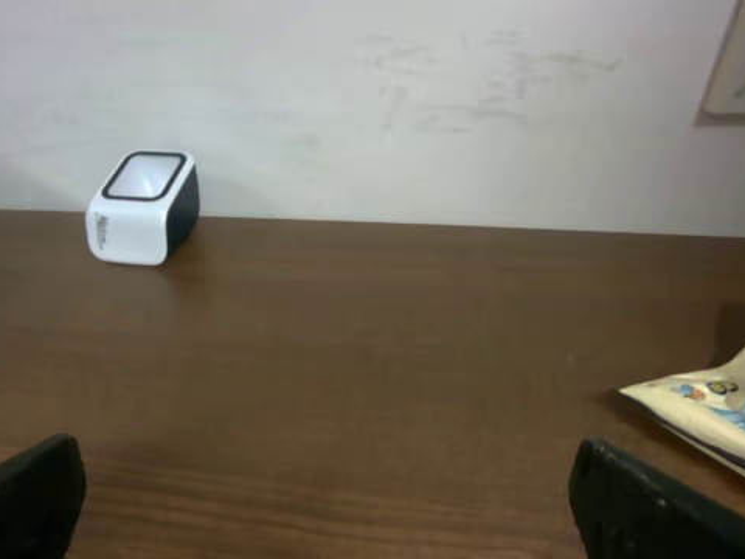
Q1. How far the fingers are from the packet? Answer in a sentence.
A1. Distance is 32.9 cm.

